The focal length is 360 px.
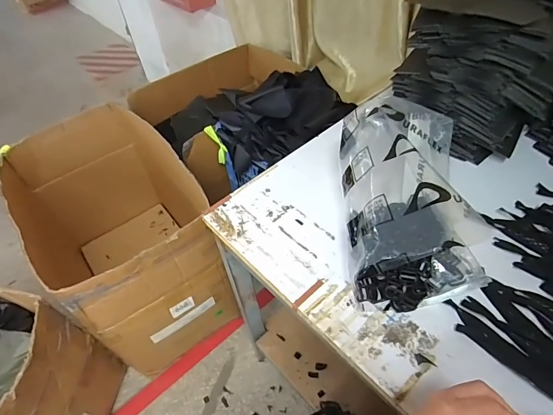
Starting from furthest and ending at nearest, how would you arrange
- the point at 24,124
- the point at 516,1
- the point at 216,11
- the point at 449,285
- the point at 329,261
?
the point at 24,124 → the point at 216,11 → the point at 516,1 → the point at 329,261 → the point at 449,285

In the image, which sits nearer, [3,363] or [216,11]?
[3,363]

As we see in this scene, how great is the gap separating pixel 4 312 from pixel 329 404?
83.4cm

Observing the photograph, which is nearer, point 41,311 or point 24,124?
point 41,311

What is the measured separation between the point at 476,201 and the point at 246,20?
1212 mm

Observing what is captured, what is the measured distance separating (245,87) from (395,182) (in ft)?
3.573

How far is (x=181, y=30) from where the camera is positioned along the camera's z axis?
1905 millimetres

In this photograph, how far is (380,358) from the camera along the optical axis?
512mm

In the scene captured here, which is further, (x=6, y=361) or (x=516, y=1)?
(x=6, y=361)

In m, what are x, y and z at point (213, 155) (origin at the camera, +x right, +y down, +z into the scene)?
(-0.211, -0.172, 1.203)

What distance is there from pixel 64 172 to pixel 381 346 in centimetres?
126.1

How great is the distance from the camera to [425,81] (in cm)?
70.3

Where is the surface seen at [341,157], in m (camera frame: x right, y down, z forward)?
(0.118, -0.091, 0.654)

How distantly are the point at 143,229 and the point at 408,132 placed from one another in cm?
127.1

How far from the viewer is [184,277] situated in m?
1.004

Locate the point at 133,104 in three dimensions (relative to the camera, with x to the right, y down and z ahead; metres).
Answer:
(-0.514, -0.369, 1.301)

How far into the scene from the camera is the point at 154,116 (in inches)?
53.87

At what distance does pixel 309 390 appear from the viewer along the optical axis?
1.010 m

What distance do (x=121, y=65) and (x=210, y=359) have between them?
82.61 inches

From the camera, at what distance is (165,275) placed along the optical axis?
0.956 meters

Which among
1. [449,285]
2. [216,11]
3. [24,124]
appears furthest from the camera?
[24,124]

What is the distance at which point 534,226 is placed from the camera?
61.5cm

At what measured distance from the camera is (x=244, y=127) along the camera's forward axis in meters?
1.039
